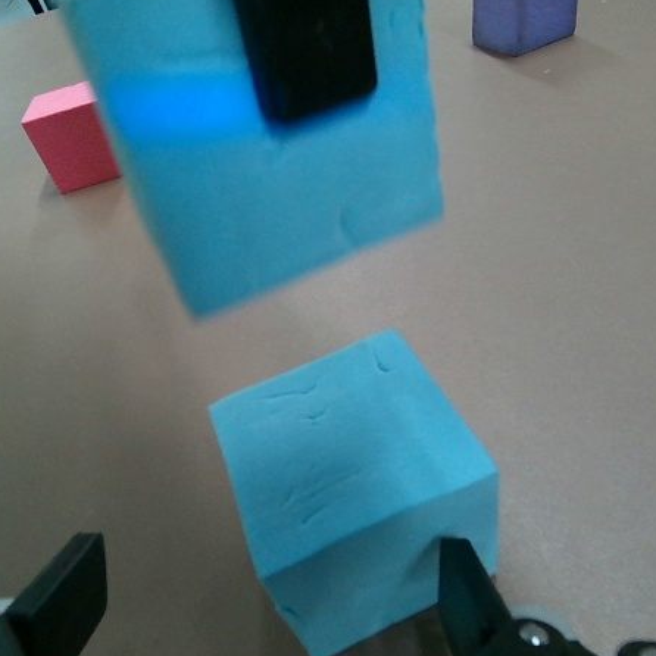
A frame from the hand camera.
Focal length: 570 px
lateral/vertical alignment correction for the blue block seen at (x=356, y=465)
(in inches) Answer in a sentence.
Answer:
Before approaching the blue block seen at (x=356, y=465), the arm must first move 0.8 inches right and 1.2 inches up.
